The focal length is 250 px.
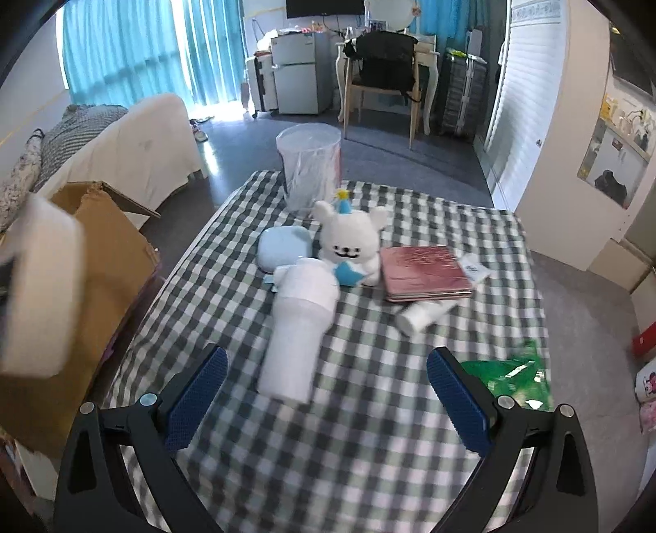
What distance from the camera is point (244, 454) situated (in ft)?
0.421

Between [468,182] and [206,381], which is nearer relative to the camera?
[206,381]

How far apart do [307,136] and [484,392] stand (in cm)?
23.2

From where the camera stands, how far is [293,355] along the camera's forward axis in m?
0.149

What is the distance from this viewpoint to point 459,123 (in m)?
1.496

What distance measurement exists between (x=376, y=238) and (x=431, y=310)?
0.067 meters

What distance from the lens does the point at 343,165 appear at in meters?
1.327

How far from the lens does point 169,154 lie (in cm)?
101.0

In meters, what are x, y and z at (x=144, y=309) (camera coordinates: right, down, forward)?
(-0.191, 0.035, 0.214)

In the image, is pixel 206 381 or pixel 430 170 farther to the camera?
pixel 430 170

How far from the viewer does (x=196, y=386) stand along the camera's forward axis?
7.5 centimetres

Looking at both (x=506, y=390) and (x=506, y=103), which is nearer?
(x=506, y=390)

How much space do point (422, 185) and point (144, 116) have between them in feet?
4.739

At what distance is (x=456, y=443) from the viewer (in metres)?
0.126

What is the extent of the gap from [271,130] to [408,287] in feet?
6.687

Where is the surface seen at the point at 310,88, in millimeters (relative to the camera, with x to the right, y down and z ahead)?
(-139, -1585, 1725)

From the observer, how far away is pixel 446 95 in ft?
4.531

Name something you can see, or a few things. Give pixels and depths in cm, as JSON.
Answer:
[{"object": "white bottle", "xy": [297, 334], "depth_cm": 15.5}, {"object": "plush toy", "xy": [352, 242], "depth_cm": 17.9}, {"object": "green packet", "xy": [511, 374], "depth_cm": 13.6}, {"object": "pink notebook", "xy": [424, 272], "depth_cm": 19.4}]
